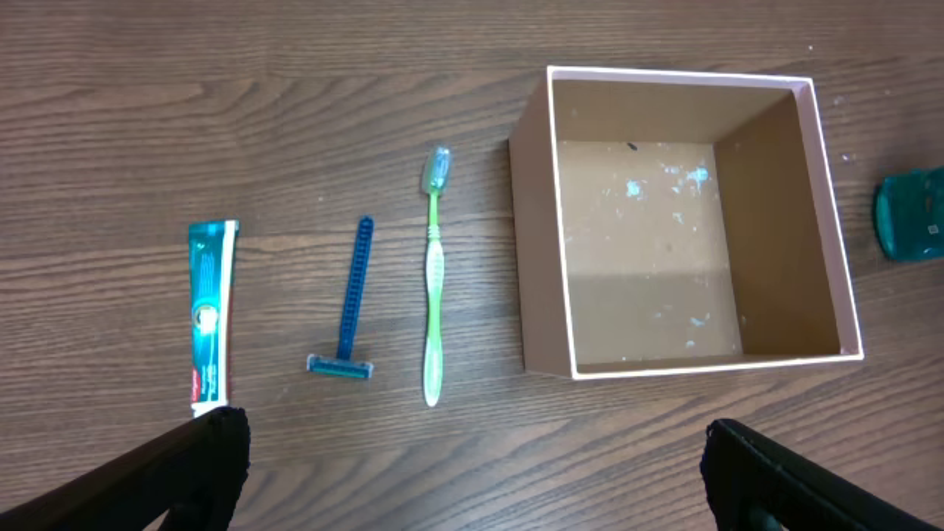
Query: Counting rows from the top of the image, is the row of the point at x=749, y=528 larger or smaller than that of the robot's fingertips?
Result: larger
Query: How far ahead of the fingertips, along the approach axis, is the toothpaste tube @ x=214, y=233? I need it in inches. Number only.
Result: 9.3
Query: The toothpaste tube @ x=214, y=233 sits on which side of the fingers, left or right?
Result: left
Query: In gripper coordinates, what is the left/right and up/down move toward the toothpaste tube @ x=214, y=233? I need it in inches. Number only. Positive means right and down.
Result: (-7.1, 2.1)
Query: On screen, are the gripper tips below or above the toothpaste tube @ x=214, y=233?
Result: below
